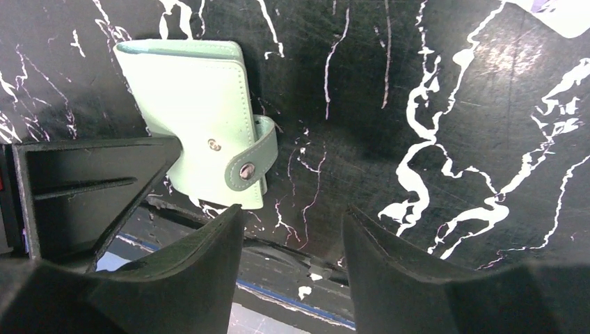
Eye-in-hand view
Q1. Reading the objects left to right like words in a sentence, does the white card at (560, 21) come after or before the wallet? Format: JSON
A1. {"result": "after"}

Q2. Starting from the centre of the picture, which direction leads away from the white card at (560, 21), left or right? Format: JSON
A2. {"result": "left"}

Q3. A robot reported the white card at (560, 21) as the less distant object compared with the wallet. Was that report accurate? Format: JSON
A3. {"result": "yes"}

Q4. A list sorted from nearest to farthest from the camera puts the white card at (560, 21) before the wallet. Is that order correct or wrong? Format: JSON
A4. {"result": "correct"}

